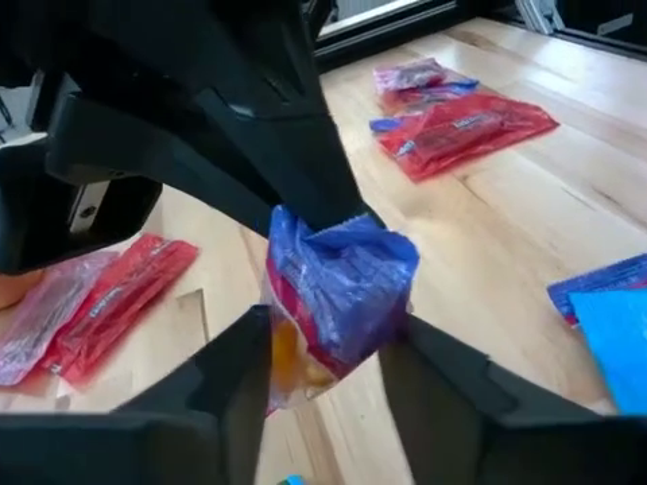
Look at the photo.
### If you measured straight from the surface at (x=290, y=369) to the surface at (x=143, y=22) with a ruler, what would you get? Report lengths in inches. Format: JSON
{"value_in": 3.2}

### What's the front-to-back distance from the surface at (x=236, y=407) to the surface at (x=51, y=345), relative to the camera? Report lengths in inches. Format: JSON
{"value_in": 7.1}

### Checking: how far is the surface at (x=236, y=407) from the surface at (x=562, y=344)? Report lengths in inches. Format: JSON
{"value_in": 6.6}

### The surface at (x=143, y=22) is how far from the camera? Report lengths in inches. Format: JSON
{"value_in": 3.5}

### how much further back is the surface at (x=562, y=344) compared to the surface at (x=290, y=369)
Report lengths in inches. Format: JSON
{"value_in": 3.7}

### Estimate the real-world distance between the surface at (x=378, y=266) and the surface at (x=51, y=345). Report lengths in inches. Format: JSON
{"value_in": 9.4}

